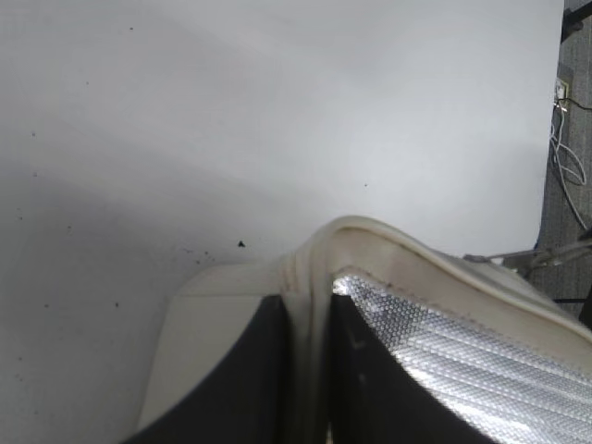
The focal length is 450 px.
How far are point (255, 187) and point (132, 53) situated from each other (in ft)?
0.307

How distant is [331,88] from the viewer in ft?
0.931

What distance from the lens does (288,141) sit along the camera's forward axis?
266mm

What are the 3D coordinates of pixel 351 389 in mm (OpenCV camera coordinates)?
(9, 31, 77)

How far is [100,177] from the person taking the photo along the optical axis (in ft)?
0.726

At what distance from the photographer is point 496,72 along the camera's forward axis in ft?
1.135

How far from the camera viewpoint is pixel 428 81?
12.50 inches

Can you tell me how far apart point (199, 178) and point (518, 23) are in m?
0.292

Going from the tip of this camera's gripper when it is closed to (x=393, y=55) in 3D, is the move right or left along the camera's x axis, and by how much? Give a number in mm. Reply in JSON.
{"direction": "right", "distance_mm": 63}

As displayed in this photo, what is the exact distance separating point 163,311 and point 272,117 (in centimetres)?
12.2

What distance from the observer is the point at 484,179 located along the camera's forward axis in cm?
32.3

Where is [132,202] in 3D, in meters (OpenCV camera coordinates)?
(-0.081, -0.002, 0.226)

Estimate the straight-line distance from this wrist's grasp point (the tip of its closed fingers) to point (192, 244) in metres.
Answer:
0.128

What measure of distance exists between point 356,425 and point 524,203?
31.4cm

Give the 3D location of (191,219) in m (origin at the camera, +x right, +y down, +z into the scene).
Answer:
(-0.054, 0.007, 0.236)

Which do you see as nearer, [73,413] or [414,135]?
[73,413]

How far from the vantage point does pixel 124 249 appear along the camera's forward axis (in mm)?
221

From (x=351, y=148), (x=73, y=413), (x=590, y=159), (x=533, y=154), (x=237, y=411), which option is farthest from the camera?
(x=590, y=159)

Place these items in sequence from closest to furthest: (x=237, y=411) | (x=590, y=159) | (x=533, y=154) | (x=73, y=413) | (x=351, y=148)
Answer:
(x=237, y=411) < (x=73, y=413) < (x=351, y=148) < (x=533, y=154) < (x=590, y=159)

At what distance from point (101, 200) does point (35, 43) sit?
81 millimetres

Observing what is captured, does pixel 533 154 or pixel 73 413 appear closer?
pixel 73 413

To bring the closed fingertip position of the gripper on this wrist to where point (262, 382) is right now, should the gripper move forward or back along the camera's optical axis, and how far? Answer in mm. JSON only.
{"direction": "back", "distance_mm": 41}

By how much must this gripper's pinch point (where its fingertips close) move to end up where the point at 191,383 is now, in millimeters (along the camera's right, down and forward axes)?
(-46, 38, 71)

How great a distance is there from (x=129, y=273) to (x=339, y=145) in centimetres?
14.1

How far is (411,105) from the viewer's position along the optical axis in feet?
1.009

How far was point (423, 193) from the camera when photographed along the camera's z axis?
300mm

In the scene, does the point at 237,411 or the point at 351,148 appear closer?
the point at 237,411
